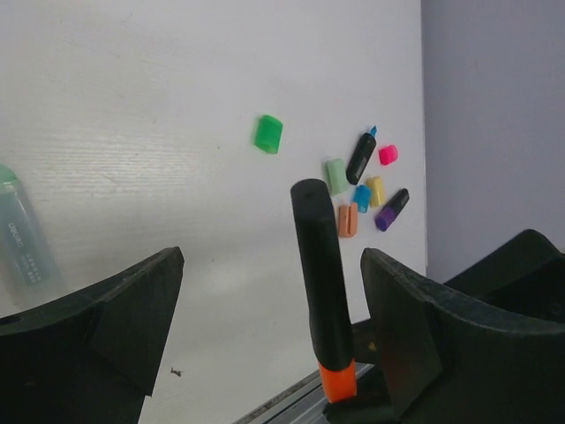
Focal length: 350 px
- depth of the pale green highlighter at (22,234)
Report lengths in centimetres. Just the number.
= 19.7
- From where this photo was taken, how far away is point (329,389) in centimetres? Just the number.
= 14.7
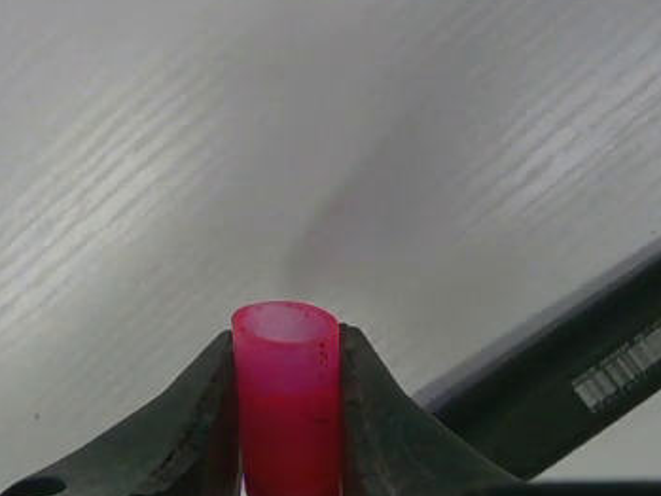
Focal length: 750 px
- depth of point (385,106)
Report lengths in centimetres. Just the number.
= 16.2
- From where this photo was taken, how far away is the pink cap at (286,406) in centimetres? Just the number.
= 12.2
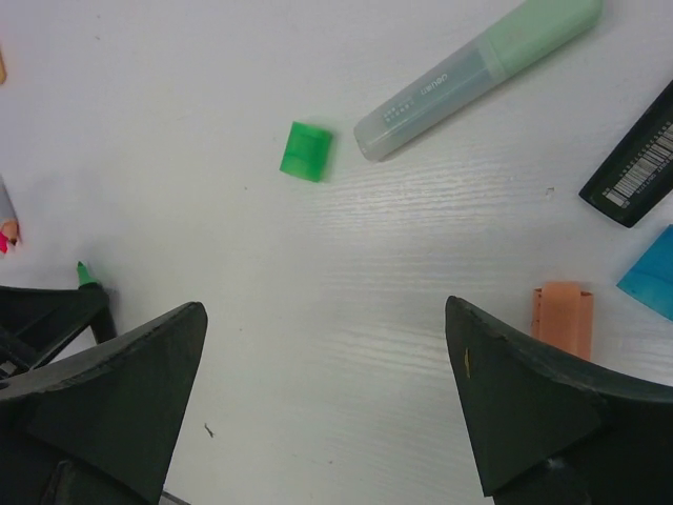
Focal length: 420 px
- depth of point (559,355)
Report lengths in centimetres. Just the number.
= 9.1
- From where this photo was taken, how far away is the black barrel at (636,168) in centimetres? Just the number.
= 15.7
